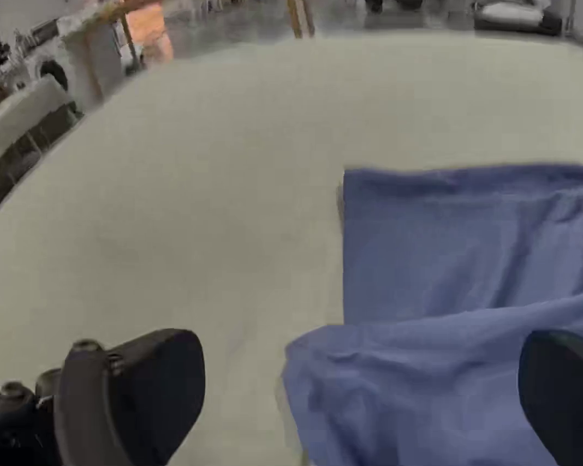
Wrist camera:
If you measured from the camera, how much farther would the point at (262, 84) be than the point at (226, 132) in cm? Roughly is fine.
13 centimetres
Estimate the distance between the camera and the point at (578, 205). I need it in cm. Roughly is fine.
23 centimetres
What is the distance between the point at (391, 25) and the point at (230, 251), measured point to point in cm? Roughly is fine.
313 centimetres
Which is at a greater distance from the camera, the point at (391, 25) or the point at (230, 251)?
The point at (391, 25)
